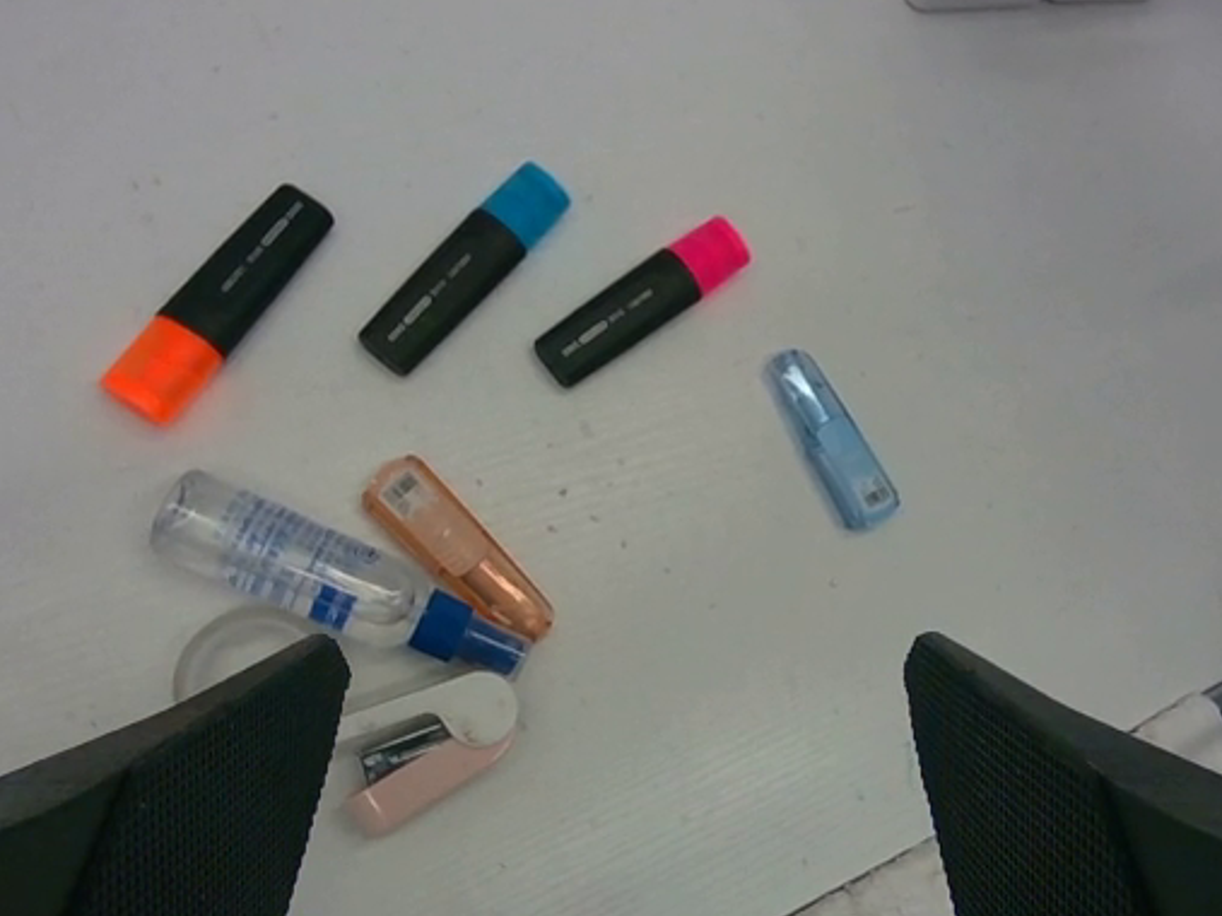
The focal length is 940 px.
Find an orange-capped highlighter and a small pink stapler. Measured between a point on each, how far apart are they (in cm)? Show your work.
Orange-capped highlighter: at (203, 321), depth ~ 33.0 cm
Small pink stapler: at (439, 736), depth ~ 32.1 cm
Difference in the image plane ~ 16.8 cm
Depth difference = 33.0 - 32.1 = 0.9 cm
Total distance = sqrt(difference in the image plane**2 + depth difference**2) = sqrt(16.8**2 + 0.9**2) = 16.8 cm
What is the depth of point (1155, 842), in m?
0.081
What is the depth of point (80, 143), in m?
0.345
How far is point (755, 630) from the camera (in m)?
0.389
